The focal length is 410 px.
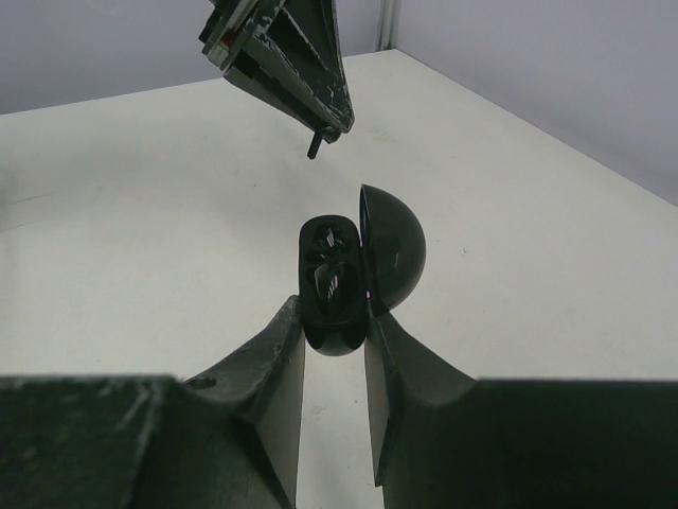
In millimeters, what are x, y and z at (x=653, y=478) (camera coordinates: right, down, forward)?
(23, 16, 30)

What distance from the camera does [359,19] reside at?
2.643 ft

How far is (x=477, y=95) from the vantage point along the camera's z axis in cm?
67.6

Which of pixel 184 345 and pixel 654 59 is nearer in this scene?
pixel 184 345

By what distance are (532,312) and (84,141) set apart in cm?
53.8

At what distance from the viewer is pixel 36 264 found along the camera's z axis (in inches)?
14.17

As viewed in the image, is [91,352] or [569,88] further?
[569,88]

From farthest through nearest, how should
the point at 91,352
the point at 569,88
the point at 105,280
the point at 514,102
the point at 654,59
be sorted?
the point at 514,102
the point at 569,88
the point at 654,59
the point at 105,280
the point at 91,352

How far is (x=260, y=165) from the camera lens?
1.603 ft

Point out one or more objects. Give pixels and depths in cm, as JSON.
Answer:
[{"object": "open case", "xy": [339, 278], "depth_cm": 12.0}]

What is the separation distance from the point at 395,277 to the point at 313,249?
33 mm

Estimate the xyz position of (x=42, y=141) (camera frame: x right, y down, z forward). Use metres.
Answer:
(-0.362, -0.141, 0.495)

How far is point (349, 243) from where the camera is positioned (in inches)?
5.16

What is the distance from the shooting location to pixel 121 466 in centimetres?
3.0

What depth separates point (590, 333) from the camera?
34.8 cm

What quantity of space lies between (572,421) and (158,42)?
0.772 metres

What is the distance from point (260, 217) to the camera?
0.423 metres

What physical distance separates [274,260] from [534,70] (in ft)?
1.650
